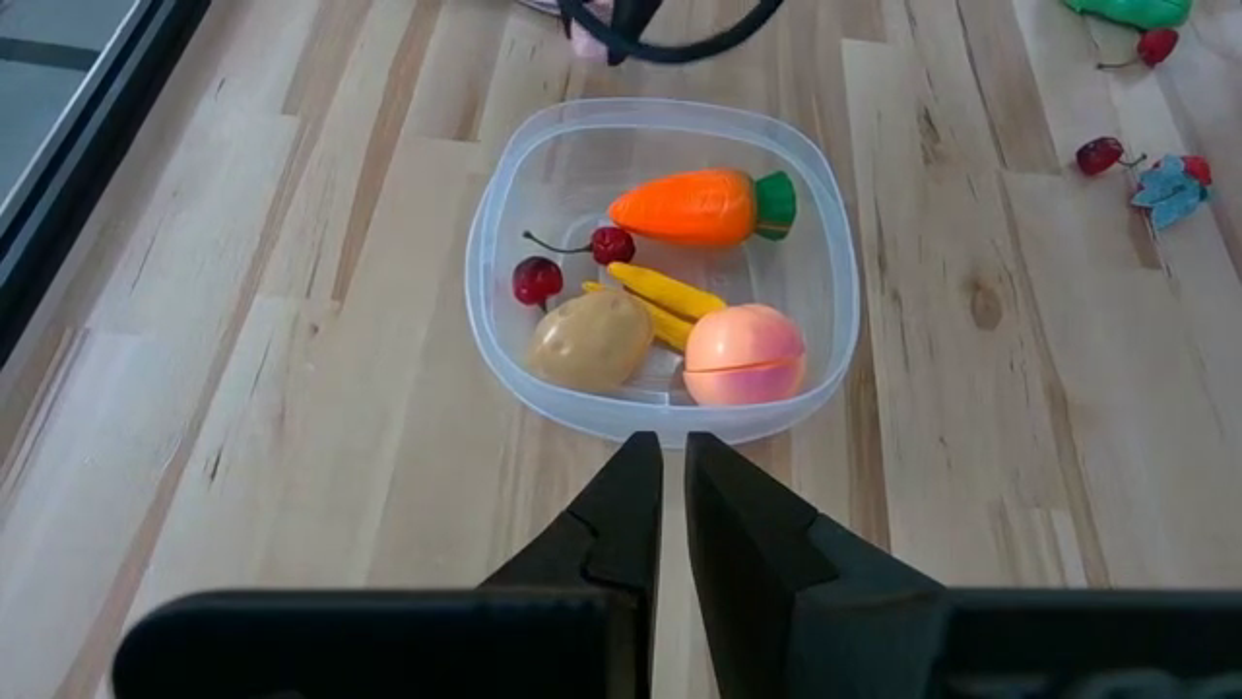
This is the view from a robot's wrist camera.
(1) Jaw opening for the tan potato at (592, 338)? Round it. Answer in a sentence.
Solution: The estimated width of the tan potato at (592, 338) is 5 centimetres.
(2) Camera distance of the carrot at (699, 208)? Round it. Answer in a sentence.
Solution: The z-distance from the camera to the carrot at (699, 208) is 30 centimetres.
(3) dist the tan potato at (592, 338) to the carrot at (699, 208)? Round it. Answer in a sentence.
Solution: Measured point to point, the tan potato at (592, 338) and the carrot at (699, 208) are 9 centimetres apart.
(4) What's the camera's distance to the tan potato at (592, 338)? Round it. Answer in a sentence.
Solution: The tan potato at (592, 338) lies at roughly 27 centimetres from the camera.
